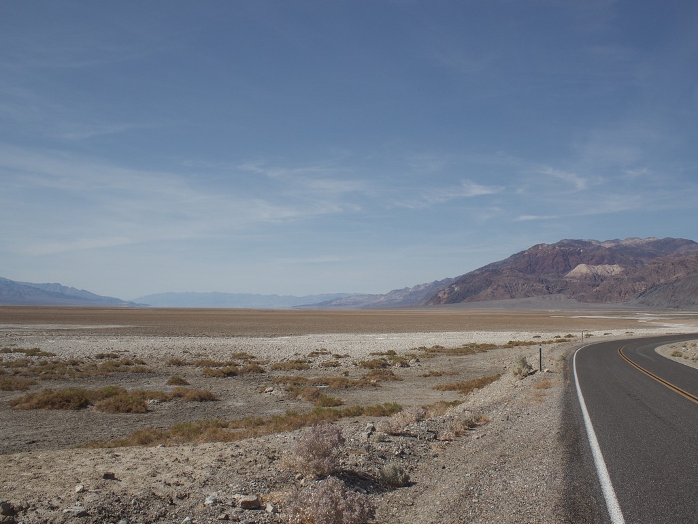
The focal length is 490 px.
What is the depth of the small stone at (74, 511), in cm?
617.2
